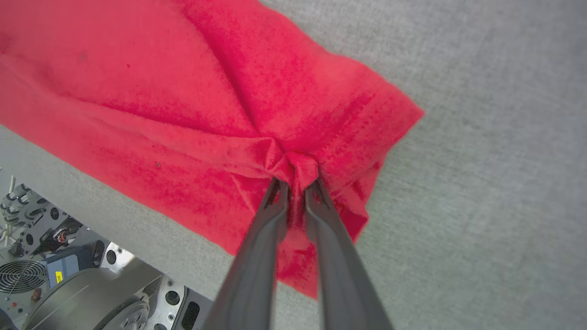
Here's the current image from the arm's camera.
How far back from the lens is the spot at pixel (123, 105) in cm? Tell me briefly.
Answer:
Depth: 12.9 cm.
How far back from the lens is the spot at pixel (331, 85) in cm? Tell me briefly.
Answer:
Depth: 9.6 cm.
How far back from the lens is the spot at pixel (432, 28) in cm? Tell me briefly.
Answer:
Depth: 9.8 cm.
How far back from the lens is the spot at pixel (540, 73) in cm? Tell me briefly.
Answer:
Depth: 9.2 cm.
